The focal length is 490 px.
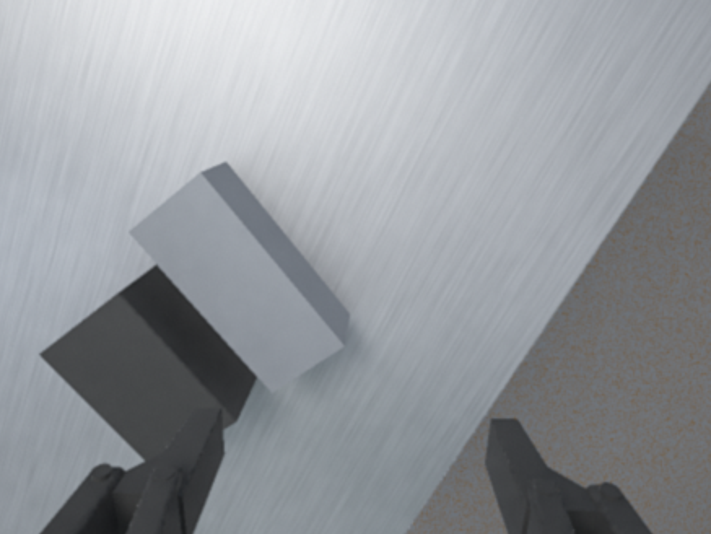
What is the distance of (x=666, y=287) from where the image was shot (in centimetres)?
122.4

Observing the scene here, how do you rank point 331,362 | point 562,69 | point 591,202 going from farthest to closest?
point 331,362
point 591,202
point 562,69

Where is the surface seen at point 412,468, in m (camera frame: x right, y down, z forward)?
(0.039, 0.138, 0.343)

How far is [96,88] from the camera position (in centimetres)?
27.1

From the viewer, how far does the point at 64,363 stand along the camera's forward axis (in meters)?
0.263

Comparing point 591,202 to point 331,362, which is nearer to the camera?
point 591,202

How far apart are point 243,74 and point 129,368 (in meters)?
0.169

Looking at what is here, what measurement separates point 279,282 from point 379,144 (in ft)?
0.308

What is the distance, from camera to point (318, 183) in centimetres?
28.1

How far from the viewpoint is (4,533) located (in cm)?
39.0

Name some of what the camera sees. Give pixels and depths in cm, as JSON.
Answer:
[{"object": "block", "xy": [244, 275], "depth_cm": 25.8}, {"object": "box", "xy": [150, 363], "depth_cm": 26.0}]

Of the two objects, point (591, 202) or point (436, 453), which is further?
point (436, 453)

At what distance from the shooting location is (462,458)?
1.434 metres

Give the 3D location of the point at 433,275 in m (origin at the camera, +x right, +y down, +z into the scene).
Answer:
(0.047, 0.005, 0.295)

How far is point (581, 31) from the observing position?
246 millimetres

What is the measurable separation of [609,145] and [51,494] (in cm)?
44.8

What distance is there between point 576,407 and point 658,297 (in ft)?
1.191

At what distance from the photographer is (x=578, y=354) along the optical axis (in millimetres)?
1300
